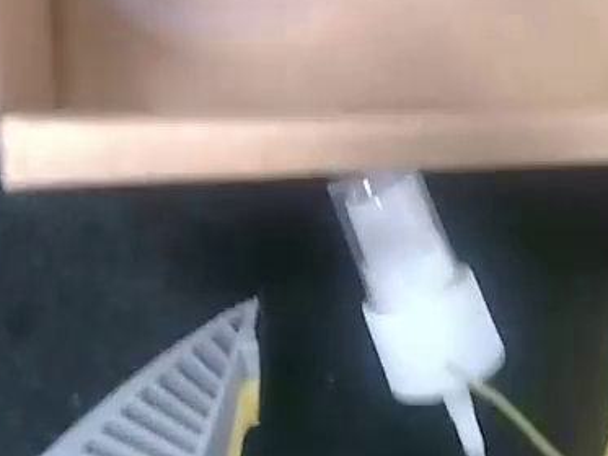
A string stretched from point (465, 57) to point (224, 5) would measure 2 inches.
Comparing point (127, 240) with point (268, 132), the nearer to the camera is point (268, 132).
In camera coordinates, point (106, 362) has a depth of 6 inches.
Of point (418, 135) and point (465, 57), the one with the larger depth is point (465, 57).
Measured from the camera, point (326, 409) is 6 inches away.
